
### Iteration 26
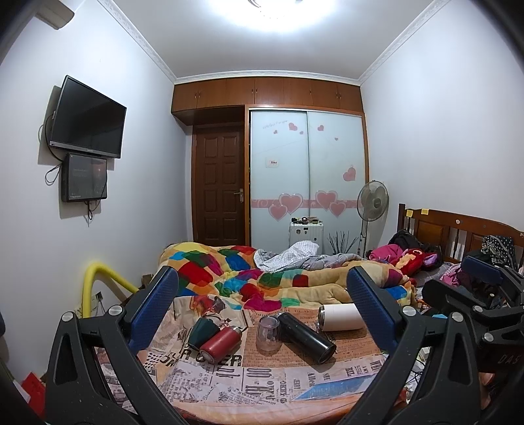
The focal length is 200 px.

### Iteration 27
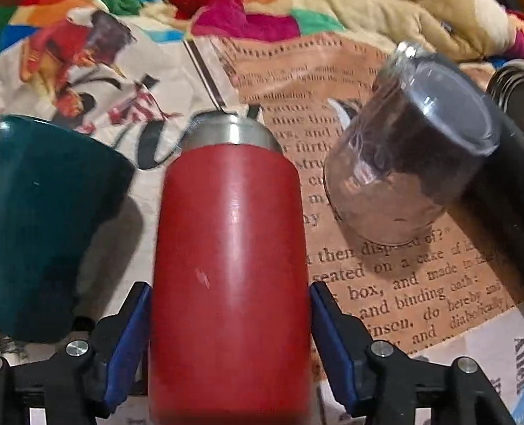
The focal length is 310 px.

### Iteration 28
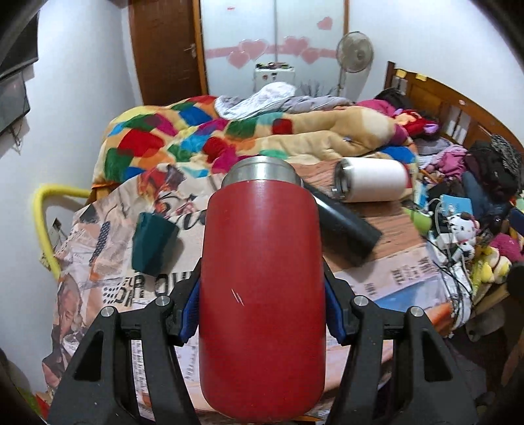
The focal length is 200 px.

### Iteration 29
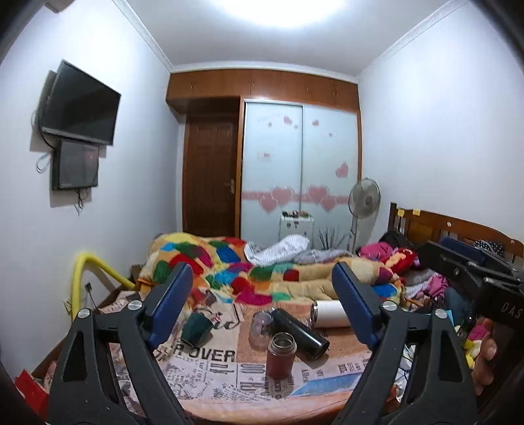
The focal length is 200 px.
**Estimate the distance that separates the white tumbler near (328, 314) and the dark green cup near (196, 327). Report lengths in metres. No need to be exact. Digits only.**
0.4

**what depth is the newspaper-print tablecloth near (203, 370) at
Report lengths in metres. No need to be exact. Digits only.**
0.4

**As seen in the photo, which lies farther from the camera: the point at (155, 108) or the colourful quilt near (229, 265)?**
point at (155, 108)

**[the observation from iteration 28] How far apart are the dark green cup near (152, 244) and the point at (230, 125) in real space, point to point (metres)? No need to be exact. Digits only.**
0.6

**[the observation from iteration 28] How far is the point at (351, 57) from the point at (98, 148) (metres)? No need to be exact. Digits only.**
2.4

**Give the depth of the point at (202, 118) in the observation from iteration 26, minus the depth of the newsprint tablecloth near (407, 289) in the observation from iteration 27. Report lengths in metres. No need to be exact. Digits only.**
2.5

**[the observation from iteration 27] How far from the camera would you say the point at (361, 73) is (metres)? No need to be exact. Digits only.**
0.3

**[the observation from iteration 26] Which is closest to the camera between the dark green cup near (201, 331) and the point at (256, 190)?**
dark green cup near (201, 331)

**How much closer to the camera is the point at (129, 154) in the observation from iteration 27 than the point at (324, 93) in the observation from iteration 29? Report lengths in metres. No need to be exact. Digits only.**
2.1

